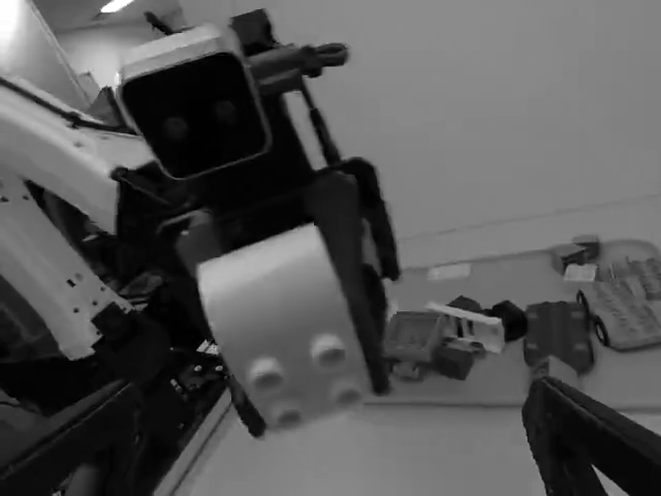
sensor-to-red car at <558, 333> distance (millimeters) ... 417
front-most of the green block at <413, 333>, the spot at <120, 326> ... spot at <120, 326>
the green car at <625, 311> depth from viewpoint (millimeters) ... 415
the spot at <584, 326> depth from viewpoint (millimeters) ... 412
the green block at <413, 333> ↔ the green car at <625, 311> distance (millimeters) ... 221
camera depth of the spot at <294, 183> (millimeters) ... 171
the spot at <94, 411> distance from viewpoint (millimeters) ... 78
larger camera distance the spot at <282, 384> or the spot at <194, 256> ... spot at <194, 256>
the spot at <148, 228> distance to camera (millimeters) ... 271
